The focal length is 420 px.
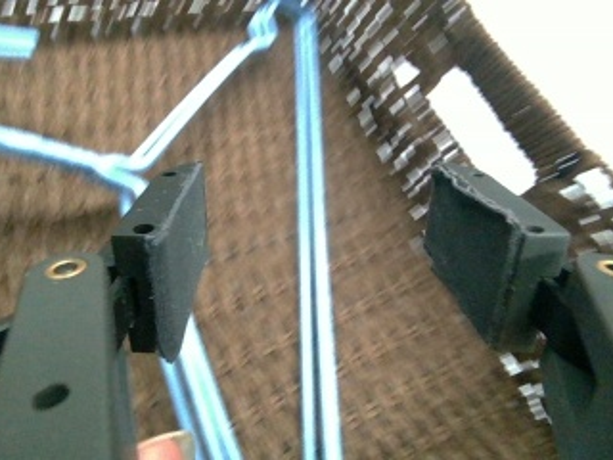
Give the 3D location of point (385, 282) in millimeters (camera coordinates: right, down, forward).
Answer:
(46, 31, 246)

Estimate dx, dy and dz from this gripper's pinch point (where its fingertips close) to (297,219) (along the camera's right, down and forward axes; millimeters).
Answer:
(-6, -2, 140)

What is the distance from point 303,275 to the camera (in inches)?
9.18

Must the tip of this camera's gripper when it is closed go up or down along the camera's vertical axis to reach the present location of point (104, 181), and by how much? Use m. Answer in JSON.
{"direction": "up", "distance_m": 0.020}

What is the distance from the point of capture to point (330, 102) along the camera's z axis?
0.299 m

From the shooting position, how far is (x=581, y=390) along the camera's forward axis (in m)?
0.071

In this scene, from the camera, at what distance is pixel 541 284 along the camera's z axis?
0.271ft

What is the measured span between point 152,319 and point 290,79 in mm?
252

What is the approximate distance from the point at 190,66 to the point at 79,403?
267 millimetres

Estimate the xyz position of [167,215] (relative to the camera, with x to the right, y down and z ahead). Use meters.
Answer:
(-0.029, -0.003, 0.084)

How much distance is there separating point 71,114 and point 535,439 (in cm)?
31.5

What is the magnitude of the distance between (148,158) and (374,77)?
15.7 centimetres

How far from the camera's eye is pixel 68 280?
2.76 inches

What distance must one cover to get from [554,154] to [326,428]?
166 millimetres

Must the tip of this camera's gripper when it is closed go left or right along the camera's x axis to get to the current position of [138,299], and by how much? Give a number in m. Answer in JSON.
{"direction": "left", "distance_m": 0.034}

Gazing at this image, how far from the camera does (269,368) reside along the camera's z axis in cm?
20.4

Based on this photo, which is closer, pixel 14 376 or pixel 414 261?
pixel 14 376

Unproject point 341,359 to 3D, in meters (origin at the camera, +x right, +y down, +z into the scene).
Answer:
(0.018, 0.067, 0.216)

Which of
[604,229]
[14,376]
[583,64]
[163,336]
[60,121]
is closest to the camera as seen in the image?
[14,376]

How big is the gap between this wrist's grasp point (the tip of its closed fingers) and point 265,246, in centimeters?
12.9

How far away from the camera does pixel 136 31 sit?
27.5cm

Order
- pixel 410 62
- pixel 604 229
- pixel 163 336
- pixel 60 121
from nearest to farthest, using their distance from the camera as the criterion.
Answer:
pixel 163 336
pixel 604 229
pixel 60 121
pixel 410 62

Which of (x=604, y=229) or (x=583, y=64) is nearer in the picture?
(x=604, y=229)

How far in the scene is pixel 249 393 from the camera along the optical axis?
19.5cm

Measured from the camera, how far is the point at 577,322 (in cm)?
7.2

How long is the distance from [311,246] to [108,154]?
0.412 ft
